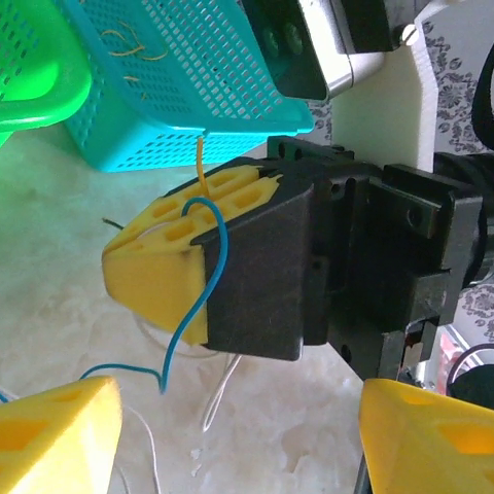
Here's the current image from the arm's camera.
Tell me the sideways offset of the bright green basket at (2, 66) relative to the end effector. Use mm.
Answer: Left: 159 mm.
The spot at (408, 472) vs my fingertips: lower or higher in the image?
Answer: Lower.
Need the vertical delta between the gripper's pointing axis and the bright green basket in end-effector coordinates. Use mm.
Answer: Up: 65 mm.
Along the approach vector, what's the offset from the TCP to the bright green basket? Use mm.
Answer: 224 mm.
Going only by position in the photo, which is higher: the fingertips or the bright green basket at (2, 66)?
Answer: The bright green basket at (2, 66).
